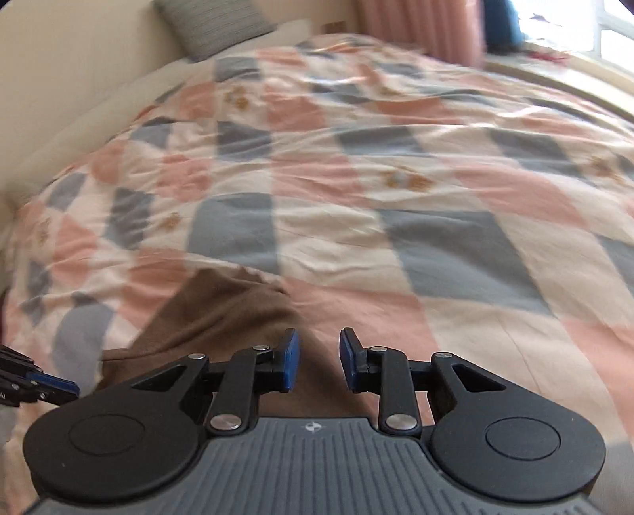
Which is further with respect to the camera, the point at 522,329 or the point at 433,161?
the point at 433,161

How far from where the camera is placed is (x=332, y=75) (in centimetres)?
66.6

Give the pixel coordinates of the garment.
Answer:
(222, 317)

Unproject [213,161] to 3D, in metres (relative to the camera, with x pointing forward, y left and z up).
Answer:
(0.555, 0.208, 0.222)

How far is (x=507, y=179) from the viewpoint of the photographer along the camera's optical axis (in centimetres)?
31.7

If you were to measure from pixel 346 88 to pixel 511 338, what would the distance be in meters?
0.67

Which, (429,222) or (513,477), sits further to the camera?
(429,222)

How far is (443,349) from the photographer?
215 mm

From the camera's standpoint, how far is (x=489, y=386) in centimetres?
7.2

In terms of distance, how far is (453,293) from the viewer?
251 mm

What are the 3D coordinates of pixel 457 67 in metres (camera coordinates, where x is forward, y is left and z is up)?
(0.674, -0.437, 0.621)

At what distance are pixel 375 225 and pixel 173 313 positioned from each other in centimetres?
23.7

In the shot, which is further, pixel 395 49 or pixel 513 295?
pixel 395 49

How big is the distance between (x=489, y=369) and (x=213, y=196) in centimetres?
44.1

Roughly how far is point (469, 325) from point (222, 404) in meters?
0.22

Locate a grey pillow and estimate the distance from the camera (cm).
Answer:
(214,23), 83.6 cm

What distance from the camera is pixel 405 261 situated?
292 millimetres

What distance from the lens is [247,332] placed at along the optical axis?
228 mm

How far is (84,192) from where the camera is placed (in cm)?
52.5
